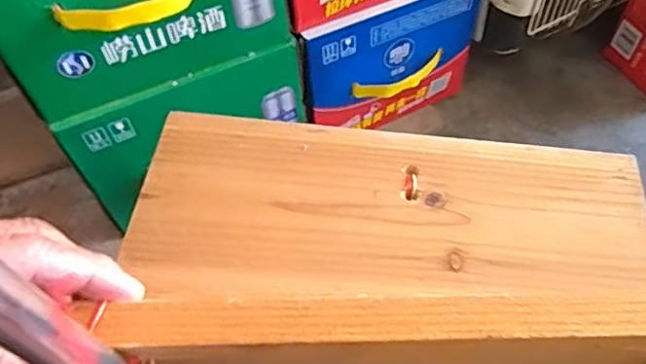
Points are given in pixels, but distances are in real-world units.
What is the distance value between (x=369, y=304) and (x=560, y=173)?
9.74 inches

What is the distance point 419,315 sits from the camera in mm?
208

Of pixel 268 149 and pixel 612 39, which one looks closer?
pixel 268 149

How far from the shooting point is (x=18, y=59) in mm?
417

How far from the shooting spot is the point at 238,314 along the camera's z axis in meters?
0.22

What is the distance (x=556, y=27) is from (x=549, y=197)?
321 millimetres

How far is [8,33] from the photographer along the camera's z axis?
0.40 m

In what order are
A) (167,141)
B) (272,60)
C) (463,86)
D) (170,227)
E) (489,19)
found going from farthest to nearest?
(463,86) > (489,19) > (272,60) > (167,141) > (170,227)

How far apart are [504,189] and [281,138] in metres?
0.17

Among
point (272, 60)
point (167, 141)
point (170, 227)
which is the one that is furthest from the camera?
point (272, 60)

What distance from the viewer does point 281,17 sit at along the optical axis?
1.630ft

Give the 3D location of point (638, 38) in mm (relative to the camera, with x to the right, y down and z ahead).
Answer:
(403, -184, 687)

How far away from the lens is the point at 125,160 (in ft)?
1.69

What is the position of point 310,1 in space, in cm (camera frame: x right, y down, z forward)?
(-0.9, -15.5, 50.0)

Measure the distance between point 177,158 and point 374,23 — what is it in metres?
0.23

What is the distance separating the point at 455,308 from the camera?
20.8cm

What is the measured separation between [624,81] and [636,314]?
638 millimetres

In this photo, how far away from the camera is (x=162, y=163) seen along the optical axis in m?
0.42

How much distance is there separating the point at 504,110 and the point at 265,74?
1.069 feet

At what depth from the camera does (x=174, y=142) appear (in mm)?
431

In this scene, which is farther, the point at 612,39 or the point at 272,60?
the point at 612,39

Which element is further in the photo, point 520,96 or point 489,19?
point 520,96

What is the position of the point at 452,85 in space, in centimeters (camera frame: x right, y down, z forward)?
(15.8, -11.8, 68.5)
